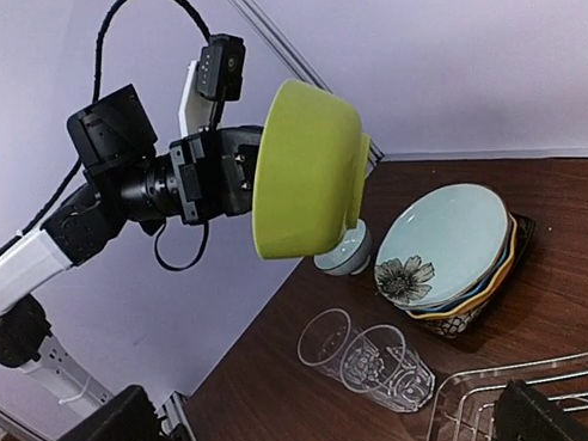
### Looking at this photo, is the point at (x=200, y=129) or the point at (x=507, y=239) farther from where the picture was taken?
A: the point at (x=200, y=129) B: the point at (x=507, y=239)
B: the point at (x=507, y=239)

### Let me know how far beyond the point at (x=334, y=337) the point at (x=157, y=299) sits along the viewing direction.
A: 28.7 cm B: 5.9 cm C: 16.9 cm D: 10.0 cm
A: 28.7 cm

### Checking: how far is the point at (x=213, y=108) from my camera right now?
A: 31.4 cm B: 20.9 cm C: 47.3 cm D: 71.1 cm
A: 31.4 cm

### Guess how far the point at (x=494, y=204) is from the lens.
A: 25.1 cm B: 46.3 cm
B: 46.3 cm

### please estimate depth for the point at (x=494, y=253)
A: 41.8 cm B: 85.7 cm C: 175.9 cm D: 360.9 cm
A: 41.8 cm

